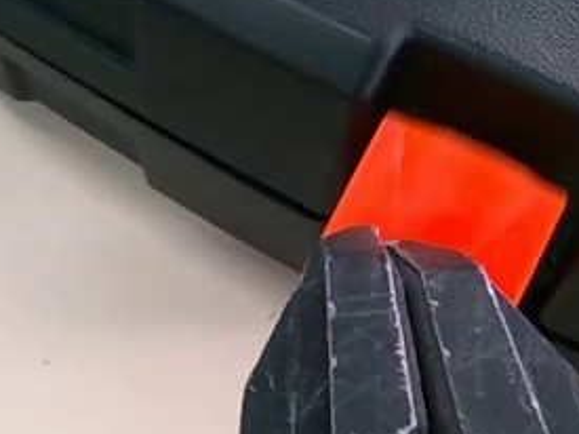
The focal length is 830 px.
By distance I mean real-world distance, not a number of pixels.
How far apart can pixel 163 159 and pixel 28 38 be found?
0.032 metres

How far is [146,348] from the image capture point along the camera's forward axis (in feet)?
0.491

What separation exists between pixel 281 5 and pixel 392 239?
38mm

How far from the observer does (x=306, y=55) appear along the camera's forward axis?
119 mm

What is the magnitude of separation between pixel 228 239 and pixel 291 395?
9.9 centimetres

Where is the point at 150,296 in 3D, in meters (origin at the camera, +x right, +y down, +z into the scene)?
(-0.025, 0.014, 0.156)

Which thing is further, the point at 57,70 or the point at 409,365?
the point at 57,70

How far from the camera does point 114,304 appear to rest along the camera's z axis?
15.4 centimetres

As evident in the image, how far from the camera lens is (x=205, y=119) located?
0.458ft

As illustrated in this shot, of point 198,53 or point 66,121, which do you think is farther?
point 66,121

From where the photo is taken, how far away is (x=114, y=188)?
0.553ft

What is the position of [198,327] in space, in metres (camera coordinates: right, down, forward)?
(-0.016, 0.020, 0.153)

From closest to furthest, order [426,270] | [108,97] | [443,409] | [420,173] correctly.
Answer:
[443,409] < [426,270] < [420,173] < [108,97]

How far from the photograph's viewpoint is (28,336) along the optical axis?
5.85 inches

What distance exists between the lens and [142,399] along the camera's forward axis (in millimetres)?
144

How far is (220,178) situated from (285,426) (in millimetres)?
90

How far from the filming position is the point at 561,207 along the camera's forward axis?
11.4 cm
